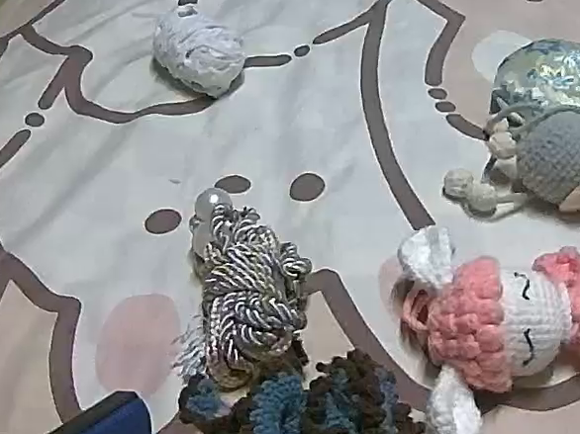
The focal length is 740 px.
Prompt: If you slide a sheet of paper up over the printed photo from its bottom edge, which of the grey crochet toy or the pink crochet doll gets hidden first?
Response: The pink crochet doll.

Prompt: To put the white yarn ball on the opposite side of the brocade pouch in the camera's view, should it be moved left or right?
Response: Right.

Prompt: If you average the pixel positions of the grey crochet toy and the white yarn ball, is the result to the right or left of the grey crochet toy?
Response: Left.

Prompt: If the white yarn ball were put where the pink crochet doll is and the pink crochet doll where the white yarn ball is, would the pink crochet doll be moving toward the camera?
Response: No.

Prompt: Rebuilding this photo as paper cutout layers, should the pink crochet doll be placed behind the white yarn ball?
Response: No.

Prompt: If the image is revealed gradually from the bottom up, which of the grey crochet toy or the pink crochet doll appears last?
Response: The grey crochet toy.

